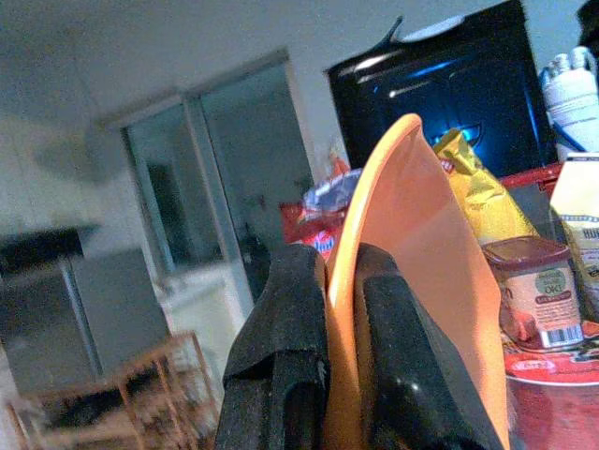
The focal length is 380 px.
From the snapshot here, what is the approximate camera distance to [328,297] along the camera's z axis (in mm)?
73

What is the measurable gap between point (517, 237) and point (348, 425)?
0.387 meters

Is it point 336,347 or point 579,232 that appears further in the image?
point 579,232

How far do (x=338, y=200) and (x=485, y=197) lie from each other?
17.8 centimetres

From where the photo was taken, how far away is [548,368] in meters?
0.288

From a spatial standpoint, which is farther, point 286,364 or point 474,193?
point 474,193

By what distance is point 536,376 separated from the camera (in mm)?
285

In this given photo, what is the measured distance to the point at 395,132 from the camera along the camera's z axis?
10.3 cm

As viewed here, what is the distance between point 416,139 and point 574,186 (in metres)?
0.373

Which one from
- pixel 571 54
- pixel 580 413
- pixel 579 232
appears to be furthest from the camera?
pixel 571 54

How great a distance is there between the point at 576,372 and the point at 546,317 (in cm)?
4.5

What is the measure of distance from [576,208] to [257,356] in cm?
43.3

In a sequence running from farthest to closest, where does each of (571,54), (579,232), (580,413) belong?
(571,54), (579,232), (580,413)

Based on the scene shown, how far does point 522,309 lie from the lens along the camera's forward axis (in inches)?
12.40

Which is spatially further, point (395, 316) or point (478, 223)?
point (478, 223)

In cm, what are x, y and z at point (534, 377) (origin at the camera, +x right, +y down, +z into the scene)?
(17.7, 11.7, 28.5)

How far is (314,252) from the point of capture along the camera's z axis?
0.083m

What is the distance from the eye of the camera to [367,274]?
75mm

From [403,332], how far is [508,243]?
36.8 centimetres

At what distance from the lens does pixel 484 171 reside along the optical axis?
425 mm

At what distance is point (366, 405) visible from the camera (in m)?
0.062

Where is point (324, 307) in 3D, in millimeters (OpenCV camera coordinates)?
(4, 15, 68)

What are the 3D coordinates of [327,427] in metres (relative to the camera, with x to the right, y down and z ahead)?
(0.004, 0.035, 0.064)
